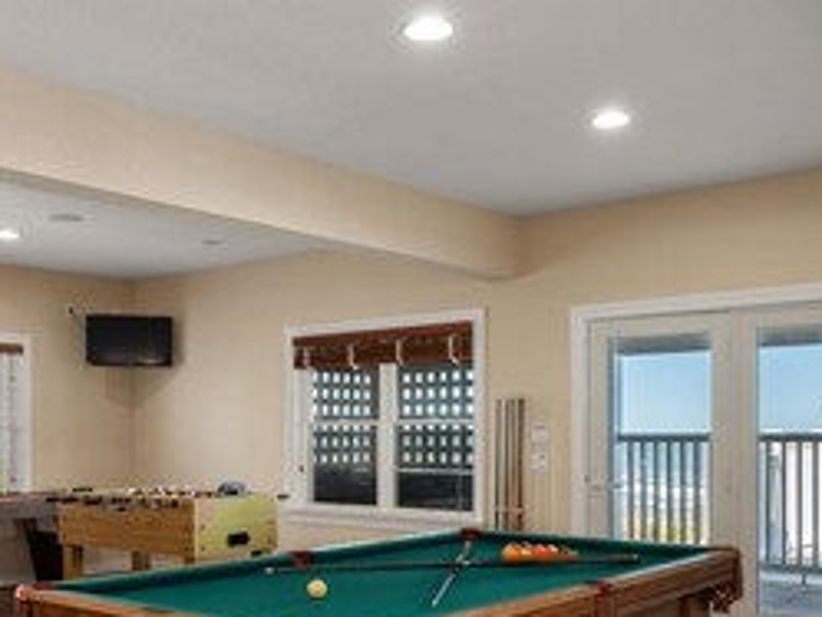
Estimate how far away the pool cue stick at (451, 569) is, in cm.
373.4
